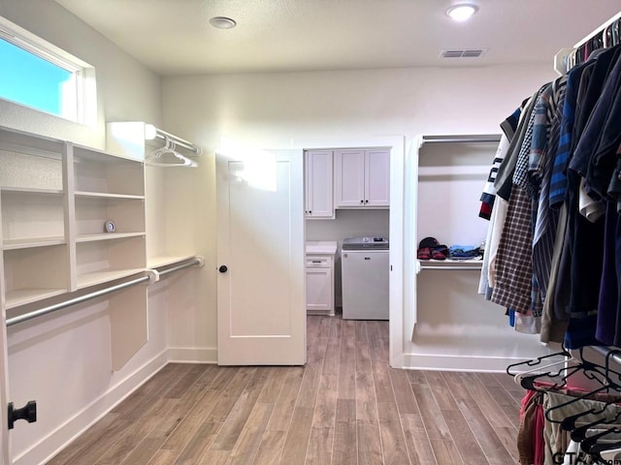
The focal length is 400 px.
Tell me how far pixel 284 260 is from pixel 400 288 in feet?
3.43

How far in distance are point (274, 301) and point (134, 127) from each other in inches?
71.0

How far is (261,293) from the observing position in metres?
3.54

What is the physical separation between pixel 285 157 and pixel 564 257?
259 centimetres

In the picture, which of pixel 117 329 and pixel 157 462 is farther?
pixel 117 329

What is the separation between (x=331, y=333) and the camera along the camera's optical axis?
452cm

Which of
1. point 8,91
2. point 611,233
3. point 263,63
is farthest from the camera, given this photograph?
point 263,63

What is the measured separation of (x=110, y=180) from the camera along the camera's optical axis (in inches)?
105

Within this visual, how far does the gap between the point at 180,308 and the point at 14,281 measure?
5.81ft

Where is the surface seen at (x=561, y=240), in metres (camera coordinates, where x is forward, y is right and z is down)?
(1.19, 0.76, 0.02)

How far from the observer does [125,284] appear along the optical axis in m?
2.43

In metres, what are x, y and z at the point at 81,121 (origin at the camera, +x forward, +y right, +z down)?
(2.57, -1.50, -0.72)

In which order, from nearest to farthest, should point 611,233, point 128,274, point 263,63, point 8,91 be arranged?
point 611,233 → point 8,91 → point 128,274 → point 263,63

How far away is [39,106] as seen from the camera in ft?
7.41

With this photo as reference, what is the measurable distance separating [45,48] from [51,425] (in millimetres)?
2137

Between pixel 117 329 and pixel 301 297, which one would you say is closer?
pixel 117 329

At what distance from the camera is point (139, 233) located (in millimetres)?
2604

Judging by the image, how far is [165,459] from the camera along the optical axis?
2.17 metres

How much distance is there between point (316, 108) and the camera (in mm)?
3469

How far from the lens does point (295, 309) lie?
3516 millimetres

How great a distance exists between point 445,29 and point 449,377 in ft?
8.75

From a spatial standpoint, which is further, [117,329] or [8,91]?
[117,329]

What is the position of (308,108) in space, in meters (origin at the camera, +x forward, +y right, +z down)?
(3.47, -0.02, -1.10)
